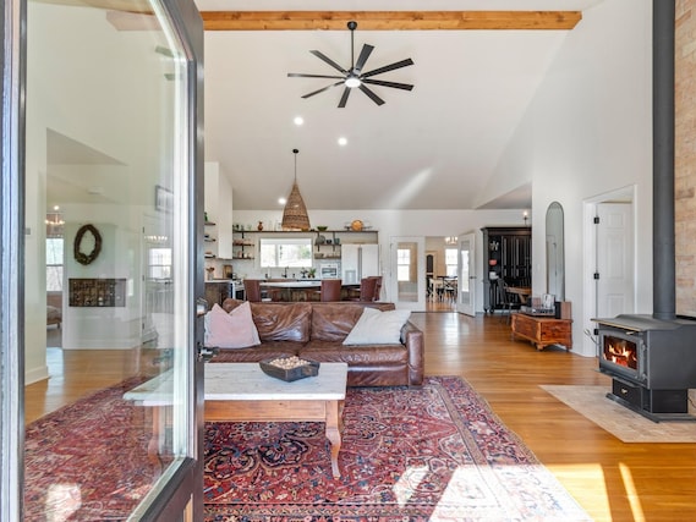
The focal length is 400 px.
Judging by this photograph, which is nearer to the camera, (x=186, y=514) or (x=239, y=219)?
(x=186, y=514)

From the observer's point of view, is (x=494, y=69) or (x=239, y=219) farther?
(x=239, y=219)

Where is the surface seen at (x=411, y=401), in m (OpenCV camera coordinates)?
(0.55, 1.21, 3.46)

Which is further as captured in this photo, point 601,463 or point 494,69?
point 494,69

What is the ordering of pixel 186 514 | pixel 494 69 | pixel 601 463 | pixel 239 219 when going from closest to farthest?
pixel 186 514 < pixel 601 463 < pixel 494 69 < pixel 239 219

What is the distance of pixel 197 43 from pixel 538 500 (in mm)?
2556

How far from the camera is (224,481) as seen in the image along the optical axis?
7.46 feet

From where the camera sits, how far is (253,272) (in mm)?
10151

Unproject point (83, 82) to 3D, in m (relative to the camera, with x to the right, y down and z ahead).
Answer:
(-0.85, -0.58, 1.33)

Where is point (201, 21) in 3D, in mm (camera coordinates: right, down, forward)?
(-506, -827, 1407)

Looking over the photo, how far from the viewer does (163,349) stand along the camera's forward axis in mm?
1451

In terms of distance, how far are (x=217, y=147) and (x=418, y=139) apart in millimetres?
3847

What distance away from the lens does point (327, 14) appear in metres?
5.04

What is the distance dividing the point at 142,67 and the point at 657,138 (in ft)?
12.9

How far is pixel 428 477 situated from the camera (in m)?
2.27

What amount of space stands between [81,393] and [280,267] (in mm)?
8773

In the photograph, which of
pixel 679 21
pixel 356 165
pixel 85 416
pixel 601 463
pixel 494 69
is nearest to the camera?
pixel 85 416

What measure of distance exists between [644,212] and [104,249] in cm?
466

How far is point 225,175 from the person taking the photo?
28.3 ft

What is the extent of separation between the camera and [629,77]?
162 inches

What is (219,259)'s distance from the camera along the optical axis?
8.75 meters

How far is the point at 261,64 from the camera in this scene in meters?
5.98

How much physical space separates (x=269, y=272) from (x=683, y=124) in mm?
8464
